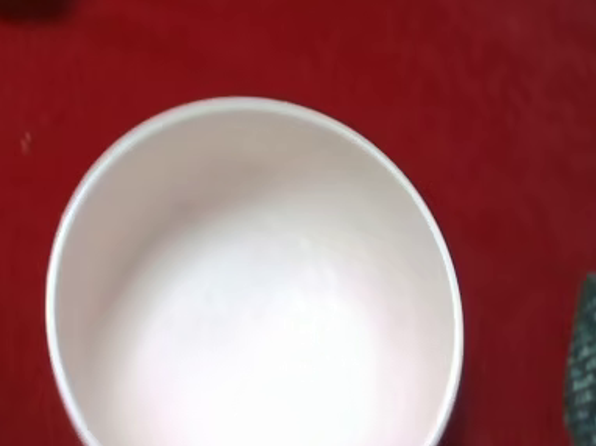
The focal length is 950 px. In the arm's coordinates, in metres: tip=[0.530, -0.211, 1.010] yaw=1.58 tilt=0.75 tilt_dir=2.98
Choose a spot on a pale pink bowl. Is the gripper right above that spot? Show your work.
Pale pink bowl: at (255, 323)
Where the gripper would land: (82, 410)
Offset right in the image ≈ 0.074 m
Offset up in the image ≈ 0.036 m
Image right, in the arm's axes = (cos(yaw), sin(yaw)) = (cos(1.58), sin(1.58)) = (-0.009, 1.000)
Image up, in the arm's axes = (-sin(yaw), cos(yaw)) = (-1.000, -0.009)
Move = offset right × image right + offset up × image up = 0.074 × (-0.009, 1.000) + 0.036 × (-1.000, -0.009) = (-0.037, 0.074) m
Target = tip + move = (0.530, -0.211) + (-0.037, 0.074) = (0.493, -0.137) m
Length of the move = √((-0.037)² + 0.074²) = 0.083 m
Lined up (within 0.02 m)? 0.083 ≥ 0.02, so no
